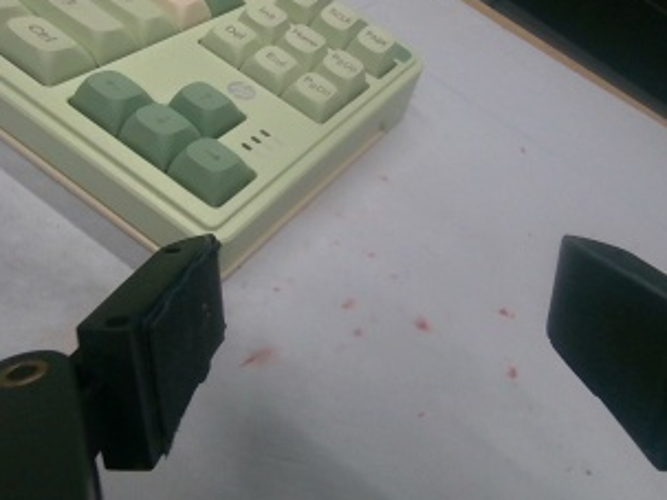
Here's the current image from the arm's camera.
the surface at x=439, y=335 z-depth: 16.7 centimeters
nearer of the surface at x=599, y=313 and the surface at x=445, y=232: the surface at x=599, y=313
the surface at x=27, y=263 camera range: 13.3 centimeters
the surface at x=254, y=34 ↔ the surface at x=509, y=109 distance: 18.3 centimeters
